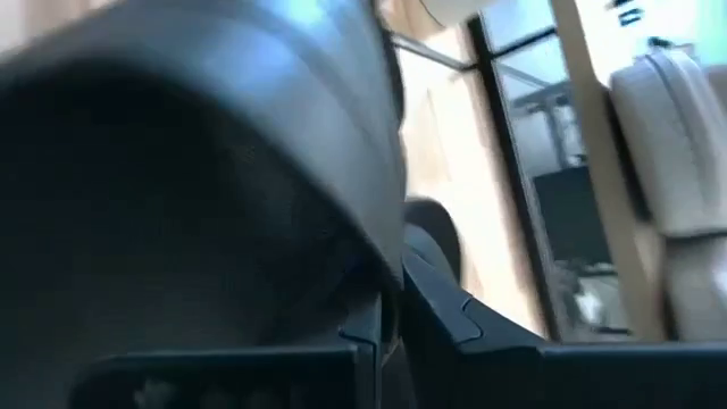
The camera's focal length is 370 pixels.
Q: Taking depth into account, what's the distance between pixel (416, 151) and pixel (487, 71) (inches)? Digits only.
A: 9.0
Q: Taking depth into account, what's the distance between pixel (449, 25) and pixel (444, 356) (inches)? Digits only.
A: 15.6
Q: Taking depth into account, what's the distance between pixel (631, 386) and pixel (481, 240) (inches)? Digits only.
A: 13.9
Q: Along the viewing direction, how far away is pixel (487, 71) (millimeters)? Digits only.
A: 478
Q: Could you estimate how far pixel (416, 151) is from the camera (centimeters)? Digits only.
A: 32.7
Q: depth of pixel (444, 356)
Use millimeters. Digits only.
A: 66
